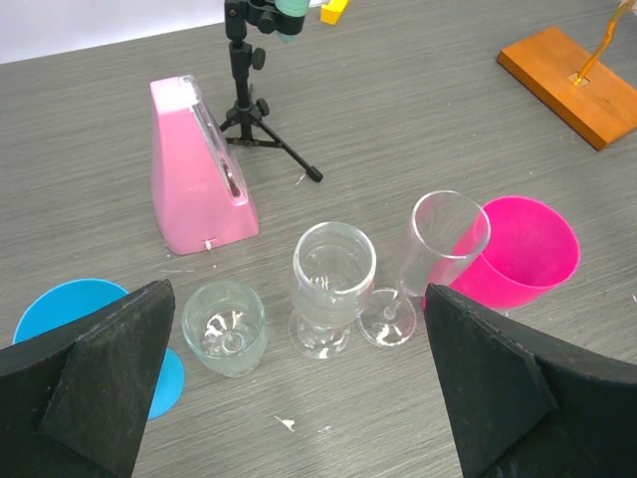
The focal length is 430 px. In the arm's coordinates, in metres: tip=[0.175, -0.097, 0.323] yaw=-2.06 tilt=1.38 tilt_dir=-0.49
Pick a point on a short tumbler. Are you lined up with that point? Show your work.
Short tumbler: pixel (225, 333)
Going straight down, the gripper lands at: (287, 413)
Gap right in the image ≈ -0.060 m
Gap up in the image ≈ 0.061 m
Image right, in the arm's axes = (cos(yaw), sin(yaw)) = (cos(-2.06), sin(-2.06)) = (-0.470, -0.883)
Image up, in the arm's axes = (-sin(yaw), cos(yaw)) = (0.883, -0.470)
Move = gap right × image right + gap up × image up = -0.060 × (-0.470, -0.883) + 0.061 × (0.883, -0.470) = (0.082, 0.024) m
Target = tip + move = (0.175, -0.097) + (0.082, 0.024) = (0.257, -0.073) m
Length of the move = √(0.082² + 0.024²) = 0.085 m
Lined up (within 0.02 m)? 0.085 ≥ 0.02, so no
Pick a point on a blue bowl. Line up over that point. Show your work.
Blue bowl: pixel (78, 298)
Going straight down, the gripper lands at: (287, 413)
Gap right in the image ≈ -0.159 m
Gap up in the image ≈ 0.060 m
Image right, in the arm's axes = (cos(yaw), sin(yaw)) = (cos(-2.06), sin(-2.06)) = (-0.470, -0.883)
Image up, in the arm's axes = (-sin(yaw), cos(yaw)) = (0.883, -0.470)
Move = gap right × image right + gap up × image up = -0.159 × (-0.470, -0.883) + 0.060 × (0.883, -0.470) = (0.128, 0.112) m
Target = tip + move = (0.175, -0.097) + (0.128, 0.112) = (0.303, 0.015) m
Length of the move = √(0.128² + 0.112²) = 0.170 m
Lined up to begin with (within 0.02 m)? 0.170 ≥ 0.02, so no
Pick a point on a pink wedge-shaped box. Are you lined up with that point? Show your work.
Pink wedge-shaped box: pixel (204, 206)
Going straight down, the gripper lands at: (287, 413)
Gap right in the image ≈ -0.090 m
Gap up in the image ≈ 0.188 m
Image right, in the arm's axes = (cos(yaw), sin(yaw)) = (cos(-2.06), sin(-2.06)) = (-0.470, -0.883)
Image up, in the arm's axes = (-sin(yaw), cos(yaw)) = (0.883, -0.470)
Move = gap right × image right + gap up × image up = -0.090 × (-0.470, -0.883) + 0.188 × (0.883, -0.470) = (0.208, -0.009) m
Target = tip + move = (0.175, -0.097) + (0.208, -0.009) = (0.383, -0.106) m
Length of the move = √(0.208² + (-0.009)²) = 0.208 m
Lined up (within 0.02 m)? 0.208 ≥ 0.02, so no
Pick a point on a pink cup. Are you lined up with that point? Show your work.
Pink cup: pixel (530, 258)
Going straight down, the gripper lands at: (287, 413)
Gap right in the image ≈ 0.211 m
Gap up in the image ≈ 0.114 m
Image right, in the arm's axes = (cos(yaw), sin(yaw)) = (cos(-2.06), sin(-2.06)) = (-0.470, -0.883)
Image up, in the arm's axes = (-sin(yaw), cos(yaw)) = (0.883, -0.470)
Move = gap right × image right + gap up × image up = 0.211 × (-0.470, -0.883) + 0.114 × (0.883, -0.470) = (0.001, -0.240) m
Target = tip + move = (0.175, -0.097) + (0.001, -0.240) = (0.176, -0.337) m
Length of the move = √(0.001² + (-0.240)²) = 0.240 m
Lined up (within 0.02 m)? 0.240 ≥ 0.02, so no
